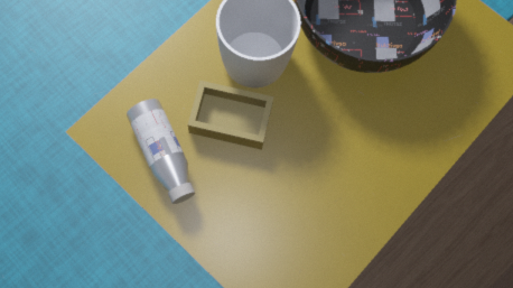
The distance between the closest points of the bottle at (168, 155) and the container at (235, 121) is 1.8 centimeters.
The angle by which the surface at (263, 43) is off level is 0°.
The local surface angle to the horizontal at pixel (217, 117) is 0°.
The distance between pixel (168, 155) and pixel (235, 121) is 10.4 centimeters.
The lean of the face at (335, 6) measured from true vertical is 90°.
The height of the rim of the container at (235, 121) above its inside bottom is 2.4 centimeters.
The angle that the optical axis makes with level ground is 72°.
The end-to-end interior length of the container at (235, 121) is 8.0 centimeters.
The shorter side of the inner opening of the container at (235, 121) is 4.6 centimeters.
